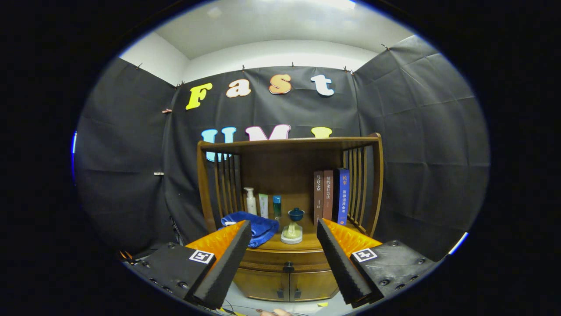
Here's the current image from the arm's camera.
Say the depth of the blue cup @ (x=296, y=215). (Unit: meters) 0.577m.
Tell me the distance from the viewpoint to the drawer @ (x=285, y=260). (Unit: meters) 0.357m.
how far apart pixel (x=276, y=98) and the blue cup @ (x=296, y=215)
(Unit: meters) 0.996m.
Please report the distance between the lens and pixel (x=378, y=176). (Unit: meters) 0.368m.
Of the two, pixel (x=359, y=100) and pixel (x=261, y=270), which is closest to the camera? Pixel (x=261, y=270).
From this vantage point, how far off is pixel (x=170, y=156) in meters? 1.016m.
how far the drawer @ (x=285, y=260) from pixel (x=179, y=124)
(Unit: meters) 1.439m.
